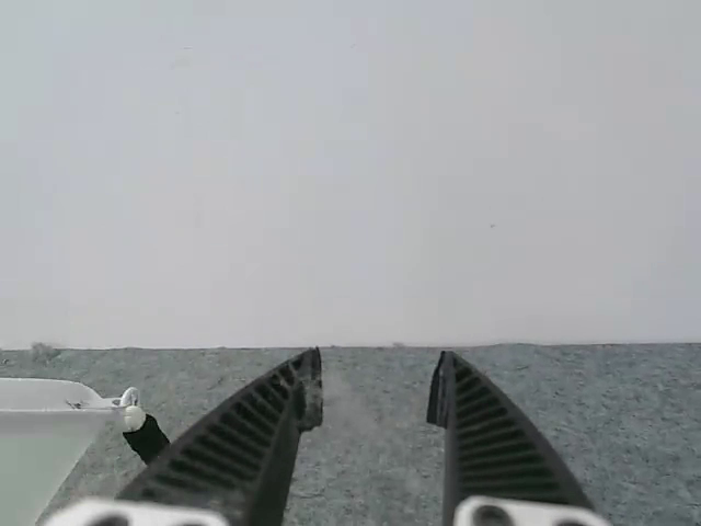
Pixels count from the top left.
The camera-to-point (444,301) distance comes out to 0.484 meters.
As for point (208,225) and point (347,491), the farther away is point (208,225).
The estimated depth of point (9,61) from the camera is 0.424 meters.
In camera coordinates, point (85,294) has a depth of 0.521 meters.
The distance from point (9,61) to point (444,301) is 0.444 meters.
